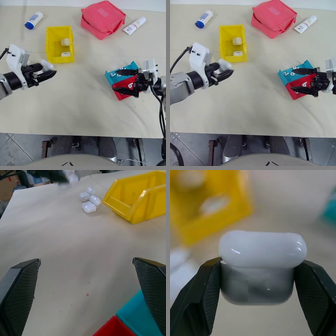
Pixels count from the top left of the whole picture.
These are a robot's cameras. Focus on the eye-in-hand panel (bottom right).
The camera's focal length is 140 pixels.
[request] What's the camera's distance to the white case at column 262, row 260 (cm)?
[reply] Somewhere near 8 cm.
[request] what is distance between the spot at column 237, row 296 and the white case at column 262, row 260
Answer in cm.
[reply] approx 3 cm
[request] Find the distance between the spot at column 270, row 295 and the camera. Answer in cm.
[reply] The spot at column 270, row 295 sits about 9 cm away.
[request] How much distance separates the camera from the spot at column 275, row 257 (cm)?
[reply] Looks like 8 cm.
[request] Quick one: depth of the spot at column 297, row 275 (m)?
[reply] Depth: 0.09 m.
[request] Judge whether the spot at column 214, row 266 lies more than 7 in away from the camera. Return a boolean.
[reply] false
